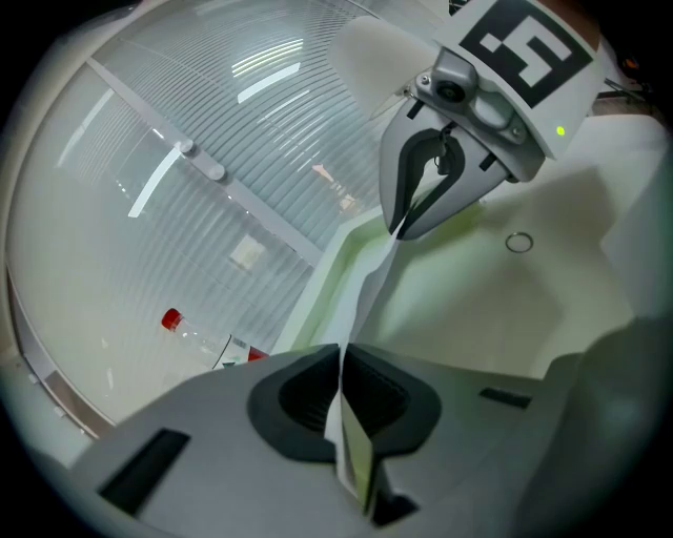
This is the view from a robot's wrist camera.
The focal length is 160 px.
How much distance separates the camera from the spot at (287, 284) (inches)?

13.2 in

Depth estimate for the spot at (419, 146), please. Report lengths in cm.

9.8 cm

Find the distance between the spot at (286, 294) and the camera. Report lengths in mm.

338 mm

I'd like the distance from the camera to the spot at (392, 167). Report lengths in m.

0.113 m

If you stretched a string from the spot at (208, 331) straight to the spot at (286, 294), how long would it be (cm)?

17.2 cm

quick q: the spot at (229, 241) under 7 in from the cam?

no

